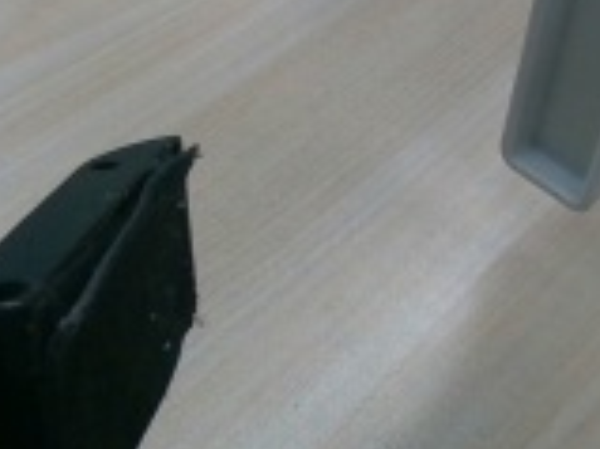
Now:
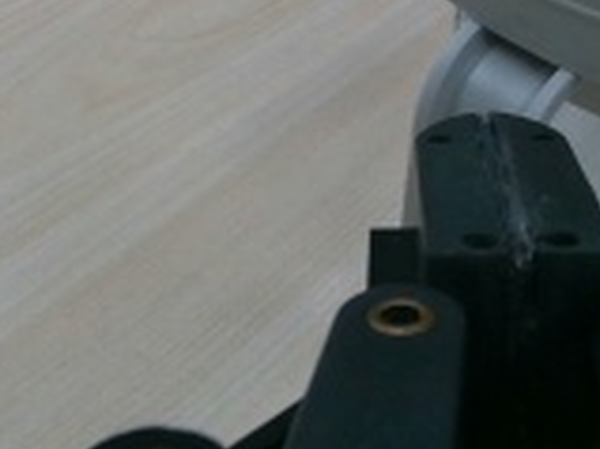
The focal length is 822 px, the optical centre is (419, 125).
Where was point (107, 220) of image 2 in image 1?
[178, 80]
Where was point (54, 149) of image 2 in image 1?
[120, 9]
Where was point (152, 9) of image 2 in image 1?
out of view
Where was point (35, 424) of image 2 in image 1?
hidden
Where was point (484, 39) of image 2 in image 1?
out of view
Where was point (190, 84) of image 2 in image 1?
out of view
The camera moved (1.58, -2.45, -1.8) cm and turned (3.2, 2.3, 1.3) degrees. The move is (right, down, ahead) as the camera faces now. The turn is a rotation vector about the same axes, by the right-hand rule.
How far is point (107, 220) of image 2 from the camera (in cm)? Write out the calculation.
Same point in image 1: (178, 80)
Lens distortion: small
Corrected for the turn = (178, 80) rotated by (-3.2, -2.3, -1.3) degrees = (142, 132)
Parallax in y = 132 − 220 = -88 px
Pixels from centre = 132 − 125 = 7 px
Depth = (focal length × move down − pixels from centre × move ahead) / parallax = (822 × (-2.45) − 7 × (-1.8)) / (-88) = (-2013.9 − (-12.6)) / (-88) = -2001.3 / (-88) = 22.7 cm
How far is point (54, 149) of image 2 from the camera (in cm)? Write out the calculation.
Same point in image 1: (120, 9)
Lens distortion: small
Corrected for the turn = (120, 9) rotated by (-3.2, -2.3, -1.3) degrees = (82, 61)
Parallax in y = 61 − 149 = -88 px
Pixels from centre = 61 − 125 = -64 px
Depth = (focal length × move down − pixels from centre × move ahead) / parallax = (822 × (-2.45) − (-64) × (-1.8)) / (-88) = (-2013.9 − 115.2) / (-88) = -2129.1 / (-88) = 24.2 cm
